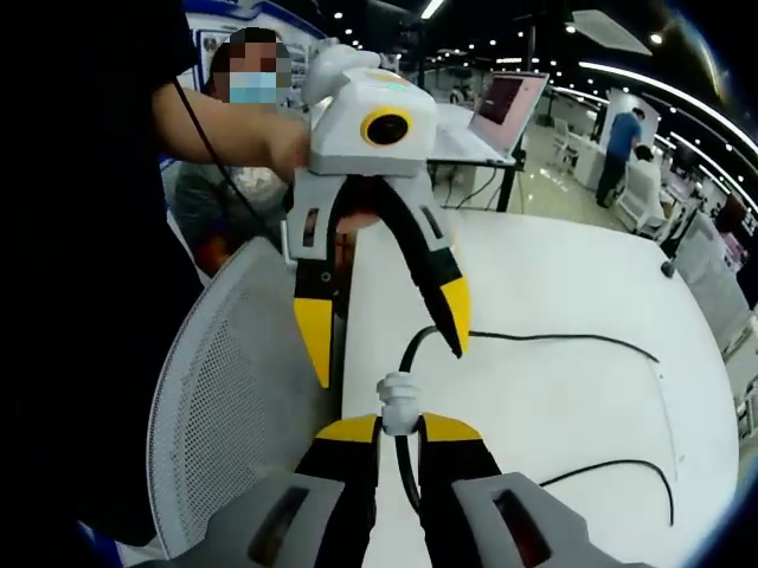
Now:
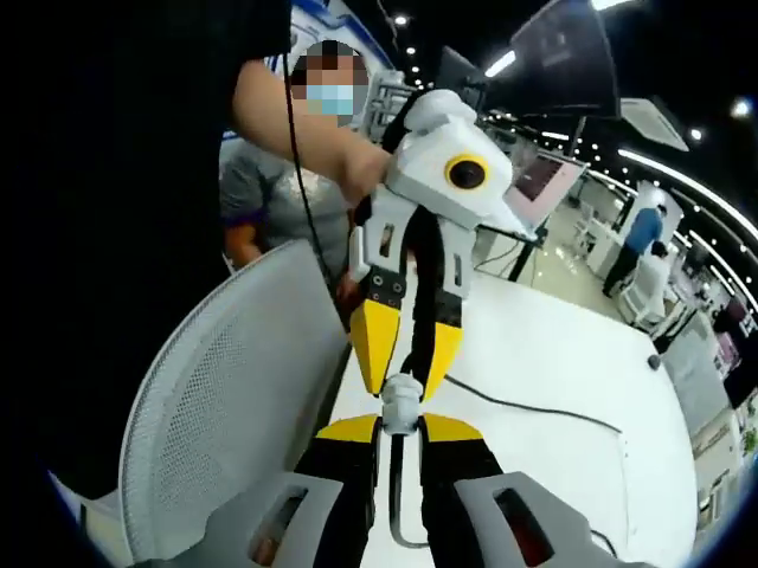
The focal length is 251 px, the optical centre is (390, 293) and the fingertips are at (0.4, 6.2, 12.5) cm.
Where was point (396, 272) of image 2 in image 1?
[323, 260]
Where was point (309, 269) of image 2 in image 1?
[274, 263]
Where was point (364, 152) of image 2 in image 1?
[286, 133]
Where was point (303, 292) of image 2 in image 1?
[276, 287]
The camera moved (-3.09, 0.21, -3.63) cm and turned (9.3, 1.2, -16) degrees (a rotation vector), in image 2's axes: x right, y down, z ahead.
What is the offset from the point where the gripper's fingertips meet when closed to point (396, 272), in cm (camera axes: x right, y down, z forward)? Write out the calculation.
In image 1: (323, 260)
Lens distortion: small
Without the rotation = (323, 260) rotated by (-9.3, -1.2, 16) degrees = (324, 283)
Disparity in x = 324 - 396 = -72 px
Pixels from centre = 324 - 390 = -66 px
Depth = (focal length * move right - pixels from centre * move ahead) / disparity = (251 * (-3.09) - (-66) * (-3.63)) / (-72) = (-775.59 - 239.58) / (-72) = -1015.17 / (-72) = 14.1 cm
Right of the camera = (x - centre x) * depth / focal length = (396 - 390) * 14.1 / 251 = 0.3 cm
Down from the camera = (y - centre y) * depth / focal length = (272 - 293) * 14.1 / 251 = -1.2 cm
From the fingertips = (right, down, depth) - fingertips = (0.3, -1.2, 14.1) - (0.4, 6.2, 12.5) = (-0.1, -7.4, 1.6) cm
Would closing now pinch that exact spot? no
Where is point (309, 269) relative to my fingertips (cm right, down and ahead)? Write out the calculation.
In image 1: (274, 263)
Lens distortion: too large to triangulate
Estimated depth: about 32.2 cm
Right of the camera: about -10.7 cm
Down from the camera: about -3.3 cm
From the fingertips = (right, down, depth) - fingertips = (-10.7, -3.3, 32.2) - (0.4, 6.2, 12.5) = (-11.1, -9.5, 19.7) cm
Would closing now pinch that exact spot? no
